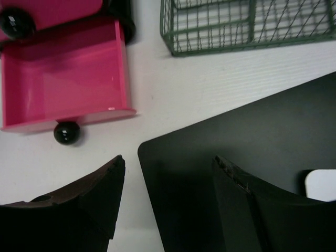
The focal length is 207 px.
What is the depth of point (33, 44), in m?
0.278
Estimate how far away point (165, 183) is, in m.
0.231
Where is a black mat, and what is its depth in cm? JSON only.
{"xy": [246, 152], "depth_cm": 21.5}
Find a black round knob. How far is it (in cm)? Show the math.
Position in the image: (66, 133)
Opposite edges: (67, 121), (67, 144)
Apparent size = 144 - 121 = 23 px
True size ≈ 2.7 cm
Distance from the camera = focal length * true size / apparent size = 207 * 2.7 / 23 = 24.3 cm
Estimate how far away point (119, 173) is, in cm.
13.1
